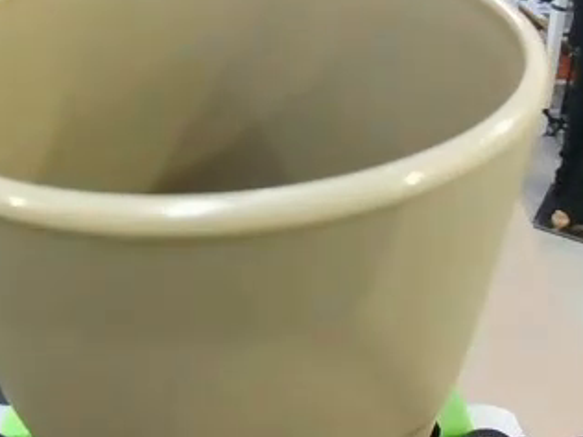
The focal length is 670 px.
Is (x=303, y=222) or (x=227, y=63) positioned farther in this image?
(x=227, y=63)

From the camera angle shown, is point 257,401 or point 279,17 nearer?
point 257,401

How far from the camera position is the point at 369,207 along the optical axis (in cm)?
5.5

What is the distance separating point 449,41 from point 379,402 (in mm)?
52

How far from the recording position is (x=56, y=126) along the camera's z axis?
10.6 cm

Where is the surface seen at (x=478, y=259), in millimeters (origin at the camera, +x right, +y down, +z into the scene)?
(20, 5, 71)

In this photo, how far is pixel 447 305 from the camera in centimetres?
7.1

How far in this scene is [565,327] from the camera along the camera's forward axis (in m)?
0.396

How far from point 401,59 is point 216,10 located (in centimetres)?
3.3

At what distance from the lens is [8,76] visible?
3.72 inches

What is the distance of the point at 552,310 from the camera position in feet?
1.344

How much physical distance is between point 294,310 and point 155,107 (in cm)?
6.9

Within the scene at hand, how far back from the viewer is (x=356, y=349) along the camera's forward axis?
6.6 cm

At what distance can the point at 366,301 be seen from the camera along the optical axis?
62mm

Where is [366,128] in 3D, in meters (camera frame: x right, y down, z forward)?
(0.013, -0.015, 0.114)

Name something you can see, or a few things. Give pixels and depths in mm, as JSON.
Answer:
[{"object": "tan paper cup", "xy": [214, 240], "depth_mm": 52}]

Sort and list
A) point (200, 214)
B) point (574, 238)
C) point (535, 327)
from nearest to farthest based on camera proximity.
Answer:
point (200, 214) → point (535, 327) → point (574, 238)
